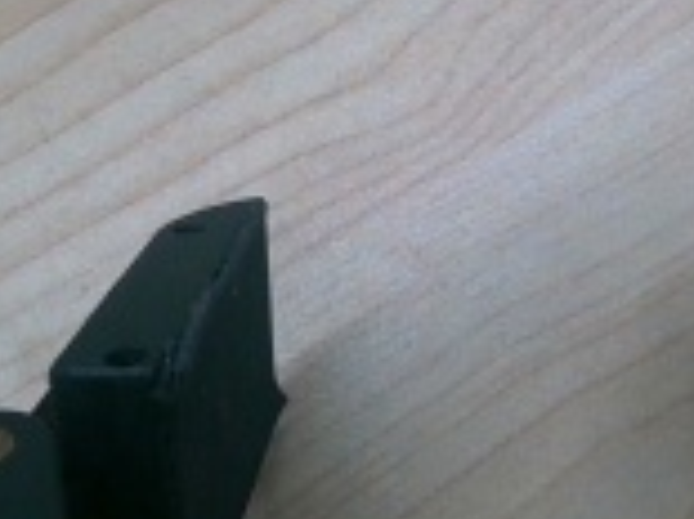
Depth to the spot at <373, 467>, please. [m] about 0.105 m
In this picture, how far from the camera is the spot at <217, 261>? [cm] about 8.4 cm
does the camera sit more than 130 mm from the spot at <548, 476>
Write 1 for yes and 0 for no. 0
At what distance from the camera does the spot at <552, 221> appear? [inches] about 4.6 in
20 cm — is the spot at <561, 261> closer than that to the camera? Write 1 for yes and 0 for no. 1
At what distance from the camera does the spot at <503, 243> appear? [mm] about 115 mm
